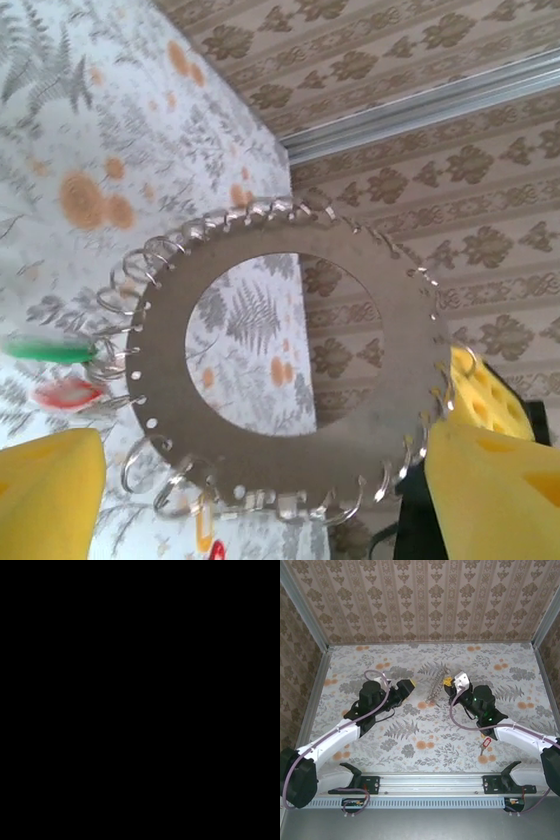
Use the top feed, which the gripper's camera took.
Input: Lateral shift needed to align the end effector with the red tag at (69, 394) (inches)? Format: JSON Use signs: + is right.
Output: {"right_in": -5.1}
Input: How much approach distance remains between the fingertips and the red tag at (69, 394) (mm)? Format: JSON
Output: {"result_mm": 174}
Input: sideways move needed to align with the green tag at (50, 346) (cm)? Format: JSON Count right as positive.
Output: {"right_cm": -13.9}
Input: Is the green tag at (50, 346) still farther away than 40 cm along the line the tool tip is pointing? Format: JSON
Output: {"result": false}
